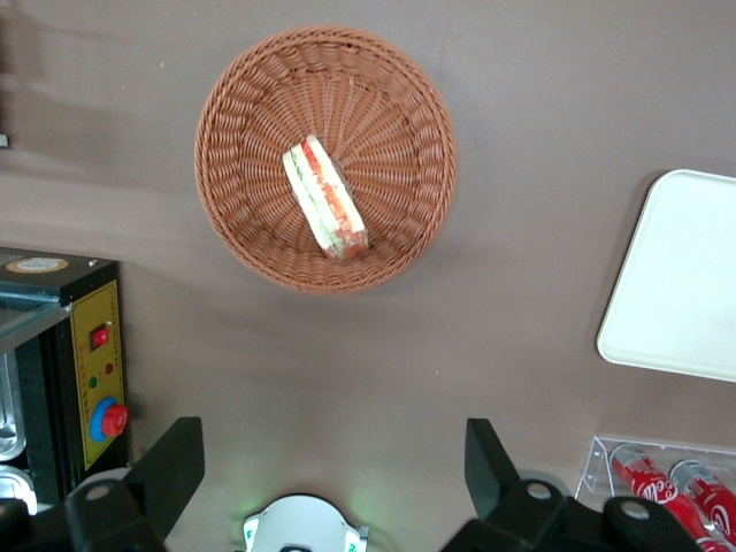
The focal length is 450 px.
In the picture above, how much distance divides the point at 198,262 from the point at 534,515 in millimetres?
570

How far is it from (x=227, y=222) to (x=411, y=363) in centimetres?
31.4

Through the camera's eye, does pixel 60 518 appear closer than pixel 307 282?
Yes

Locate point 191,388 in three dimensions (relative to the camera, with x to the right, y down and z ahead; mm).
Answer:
(-264, 156, 654)

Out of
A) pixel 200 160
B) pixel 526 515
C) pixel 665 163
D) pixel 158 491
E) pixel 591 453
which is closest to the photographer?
pixel 526 515

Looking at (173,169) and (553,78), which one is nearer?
(553,78)

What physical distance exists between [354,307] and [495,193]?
0.236 meters

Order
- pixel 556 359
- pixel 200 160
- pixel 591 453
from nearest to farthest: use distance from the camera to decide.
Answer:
pixel 200 160 < pixel 556 359 < pixel 591 453

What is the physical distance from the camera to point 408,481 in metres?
0.700

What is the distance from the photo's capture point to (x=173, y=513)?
0.127 meters

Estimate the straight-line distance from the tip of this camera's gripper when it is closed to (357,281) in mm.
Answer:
386

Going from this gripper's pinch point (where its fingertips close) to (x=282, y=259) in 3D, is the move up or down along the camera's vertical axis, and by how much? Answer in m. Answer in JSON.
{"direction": "up", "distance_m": 0.081}

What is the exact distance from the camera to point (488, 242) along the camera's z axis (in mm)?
578

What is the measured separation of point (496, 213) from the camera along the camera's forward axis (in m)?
0.567

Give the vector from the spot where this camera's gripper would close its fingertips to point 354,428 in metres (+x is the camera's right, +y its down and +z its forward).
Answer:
(-0.012, 0.168, 0.507)

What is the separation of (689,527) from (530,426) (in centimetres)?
21.0

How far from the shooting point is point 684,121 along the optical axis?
0.528 m

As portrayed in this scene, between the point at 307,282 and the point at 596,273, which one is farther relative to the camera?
the point at 596,273

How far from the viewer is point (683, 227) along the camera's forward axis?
56.4 centimetres

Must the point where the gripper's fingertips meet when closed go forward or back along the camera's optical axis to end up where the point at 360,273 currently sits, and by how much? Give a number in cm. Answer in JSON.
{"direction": "forward", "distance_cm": 39.0}

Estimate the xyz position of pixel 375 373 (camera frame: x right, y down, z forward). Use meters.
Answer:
(0.006, 0.131, 0.642)

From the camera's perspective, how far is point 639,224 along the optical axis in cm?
56.1

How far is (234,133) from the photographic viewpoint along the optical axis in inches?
20.52

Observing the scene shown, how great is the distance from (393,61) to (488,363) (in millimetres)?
412

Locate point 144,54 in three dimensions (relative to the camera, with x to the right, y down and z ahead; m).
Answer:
(-0.264, -0.265, 0.517)

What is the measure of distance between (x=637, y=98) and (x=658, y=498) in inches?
19.79

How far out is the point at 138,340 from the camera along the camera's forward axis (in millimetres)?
631
